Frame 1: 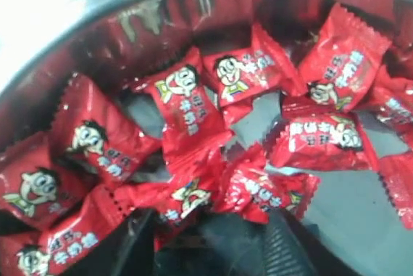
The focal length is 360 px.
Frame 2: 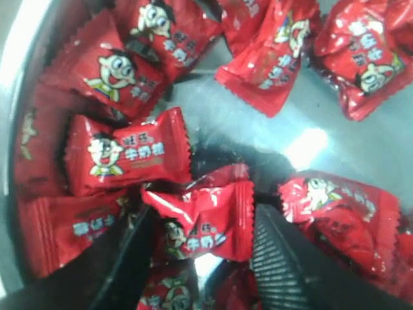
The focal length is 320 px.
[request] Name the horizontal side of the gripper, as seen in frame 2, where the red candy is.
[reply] Left.
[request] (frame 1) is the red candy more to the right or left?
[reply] Right.
